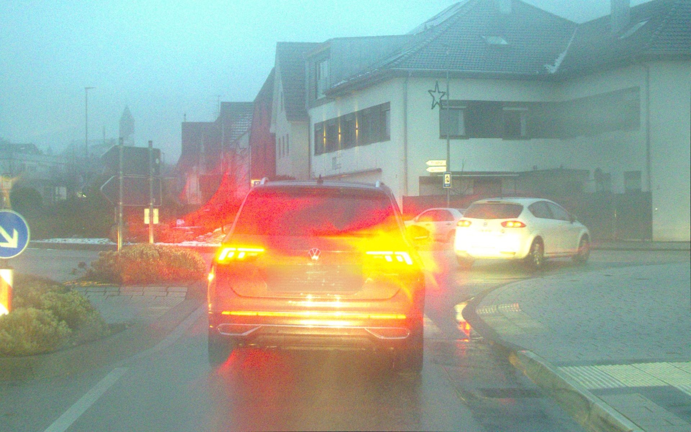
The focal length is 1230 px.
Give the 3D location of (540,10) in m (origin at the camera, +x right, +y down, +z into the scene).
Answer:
(9.99, -10.10, 62.44)

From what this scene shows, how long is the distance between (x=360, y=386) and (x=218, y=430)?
1.92 m

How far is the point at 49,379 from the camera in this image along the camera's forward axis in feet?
32.8

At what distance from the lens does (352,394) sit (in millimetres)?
9398

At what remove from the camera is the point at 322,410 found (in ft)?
30.0

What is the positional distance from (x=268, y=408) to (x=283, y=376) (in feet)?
1.07

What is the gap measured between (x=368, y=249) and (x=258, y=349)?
1140 millimetres

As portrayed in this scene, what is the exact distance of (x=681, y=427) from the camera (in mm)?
7309

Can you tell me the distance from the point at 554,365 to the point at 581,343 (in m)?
1.68

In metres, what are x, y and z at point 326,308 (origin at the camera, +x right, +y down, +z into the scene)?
(-0.13, 0.74, 9.50)

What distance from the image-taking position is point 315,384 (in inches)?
373

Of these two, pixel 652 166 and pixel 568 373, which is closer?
pixel 568 373

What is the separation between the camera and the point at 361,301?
9558mm

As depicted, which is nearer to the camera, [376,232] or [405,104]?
[376,232]

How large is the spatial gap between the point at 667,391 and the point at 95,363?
4.73 m

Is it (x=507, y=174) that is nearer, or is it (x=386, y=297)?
(x=386, y=297)

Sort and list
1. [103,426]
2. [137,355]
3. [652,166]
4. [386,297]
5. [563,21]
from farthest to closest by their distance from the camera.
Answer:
[563,21], [652,166], [137,355], [386,297], [103,426]

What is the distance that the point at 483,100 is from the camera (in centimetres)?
5542

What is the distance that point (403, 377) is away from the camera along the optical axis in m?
9.66

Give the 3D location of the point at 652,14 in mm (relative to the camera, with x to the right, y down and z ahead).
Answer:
(13601, -8605, 54233)

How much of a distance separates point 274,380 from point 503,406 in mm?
1749

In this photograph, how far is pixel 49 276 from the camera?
10876 millimetres

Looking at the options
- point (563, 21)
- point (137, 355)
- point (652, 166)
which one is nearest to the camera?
point (137, 355)
